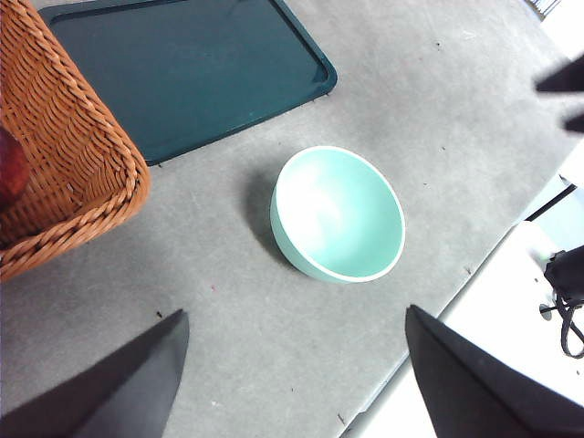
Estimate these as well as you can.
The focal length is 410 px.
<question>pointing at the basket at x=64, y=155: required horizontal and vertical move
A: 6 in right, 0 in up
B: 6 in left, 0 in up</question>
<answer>B: 6 in left, 0 in up</answer>
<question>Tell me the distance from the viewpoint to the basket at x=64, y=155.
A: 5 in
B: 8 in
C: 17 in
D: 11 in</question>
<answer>D: 11 in</answer>
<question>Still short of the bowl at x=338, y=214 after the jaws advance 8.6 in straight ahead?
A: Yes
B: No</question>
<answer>A: Yes</answer>
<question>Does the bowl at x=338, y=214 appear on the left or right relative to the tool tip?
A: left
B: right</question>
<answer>B: right</answer>
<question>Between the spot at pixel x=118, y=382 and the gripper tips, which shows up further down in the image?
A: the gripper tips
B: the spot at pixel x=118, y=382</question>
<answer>B: the spot at pixel x=118, y=382</answer>
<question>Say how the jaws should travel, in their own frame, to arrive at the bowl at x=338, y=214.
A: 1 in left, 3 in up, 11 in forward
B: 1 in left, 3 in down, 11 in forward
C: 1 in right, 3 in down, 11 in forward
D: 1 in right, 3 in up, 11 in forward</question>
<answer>C: 1 in right, 3 in down, 11 in forward</answer>
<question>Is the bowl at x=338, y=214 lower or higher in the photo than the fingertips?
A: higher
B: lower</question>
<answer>A: higher</answer>
